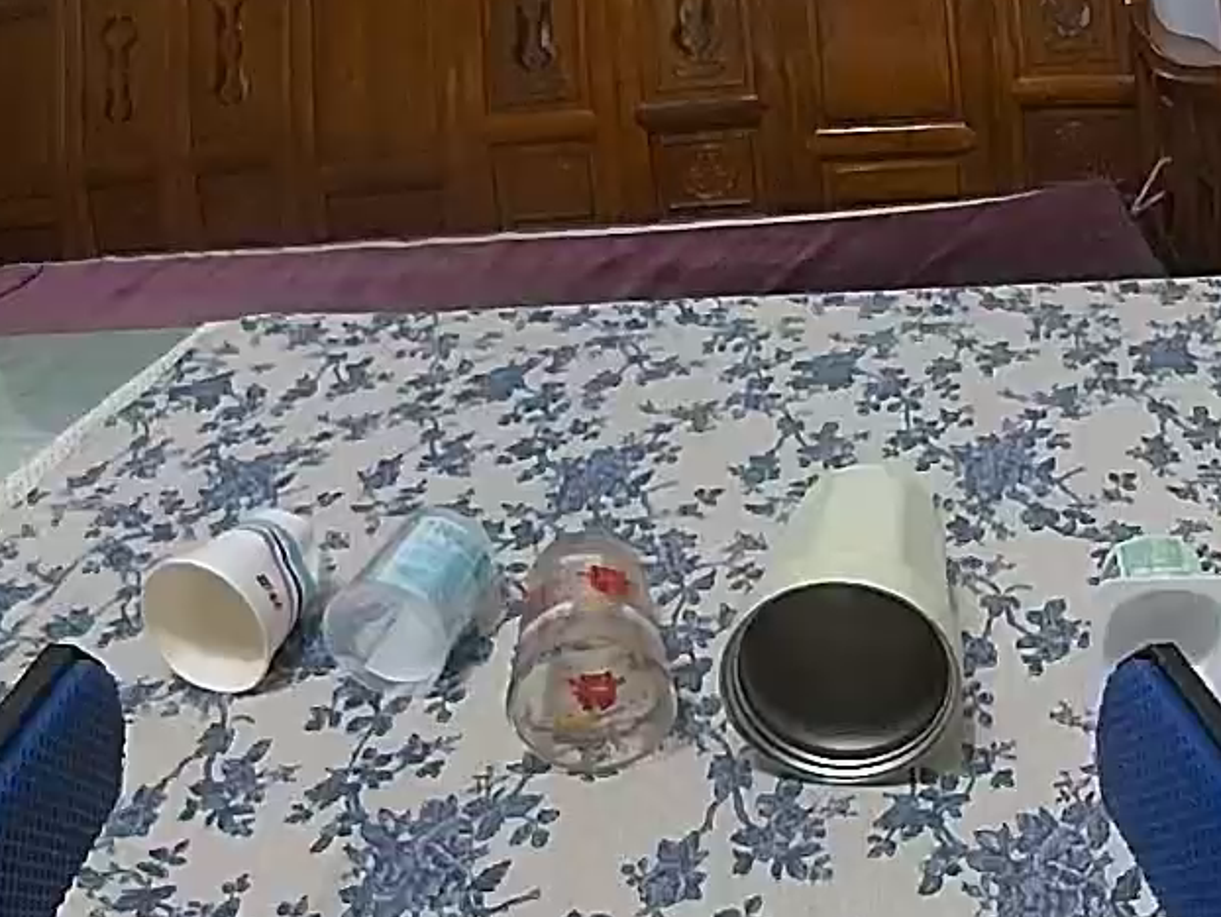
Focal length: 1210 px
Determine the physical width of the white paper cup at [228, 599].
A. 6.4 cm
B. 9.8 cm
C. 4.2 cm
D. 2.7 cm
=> A.
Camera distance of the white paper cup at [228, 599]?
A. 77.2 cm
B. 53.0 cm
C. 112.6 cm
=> B.
